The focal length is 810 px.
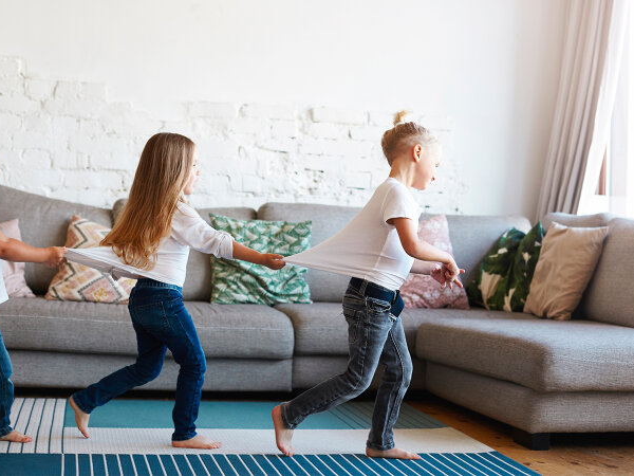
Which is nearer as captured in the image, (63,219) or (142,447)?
(142,447)

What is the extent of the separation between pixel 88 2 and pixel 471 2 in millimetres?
2131

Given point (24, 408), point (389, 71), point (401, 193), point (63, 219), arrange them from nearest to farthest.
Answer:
point (401, 193), point (24, 408), point (63, 219), point (389, 71)

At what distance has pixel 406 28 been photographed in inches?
180

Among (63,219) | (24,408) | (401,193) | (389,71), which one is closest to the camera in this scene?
(401,193)

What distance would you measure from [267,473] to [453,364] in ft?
3.46

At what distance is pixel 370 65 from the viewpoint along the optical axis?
14.8ft

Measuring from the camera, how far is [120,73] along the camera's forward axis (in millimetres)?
4176

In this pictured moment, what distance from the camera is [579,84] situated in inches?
178

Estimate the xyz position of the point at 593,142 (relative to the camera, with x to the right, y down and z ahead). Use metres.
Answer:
(1.50, -0.52, 4.34)

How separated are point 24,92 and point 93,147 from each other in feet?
1.38

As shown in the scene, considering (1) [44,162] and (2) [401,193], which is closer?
(2) [401,193]

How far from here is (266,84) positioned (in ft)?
14.3

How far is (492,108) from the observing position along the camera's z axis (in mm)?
4697

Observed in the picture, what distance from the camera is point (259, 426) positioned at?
9.43 feet

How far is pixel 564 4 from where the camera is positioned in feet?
15.6

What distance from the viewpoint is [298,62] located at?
4414 mm

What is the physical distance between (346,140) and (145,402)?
1.93m

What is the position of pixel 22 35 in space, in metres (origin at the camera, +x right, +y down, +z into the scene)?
(-1.47, -1.01, 4.06)

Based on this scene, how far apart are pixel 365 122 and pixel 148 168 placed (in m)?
2.22

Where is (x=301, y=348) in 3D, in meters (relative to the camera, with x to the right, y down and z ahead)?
(-0.06, 0.45, 3.29)

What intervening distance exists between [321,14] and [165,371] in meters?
2.24
